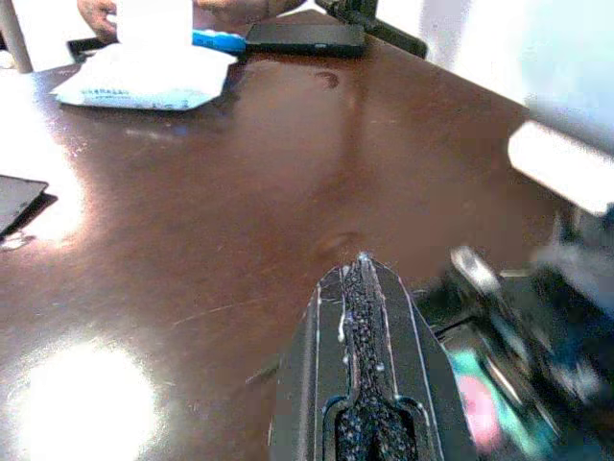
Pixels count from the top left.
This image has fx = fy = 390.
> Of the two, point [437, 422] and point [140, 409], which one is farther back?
point [140, 409]
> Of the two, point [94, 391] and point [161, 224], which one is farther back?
point [161, 224]
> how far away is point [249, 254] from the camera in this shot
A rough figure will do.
11 inches
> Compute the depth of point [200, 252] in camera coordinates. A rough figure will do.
11 inches
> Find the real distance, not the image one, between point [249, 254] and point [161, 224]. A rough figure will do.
3 inches
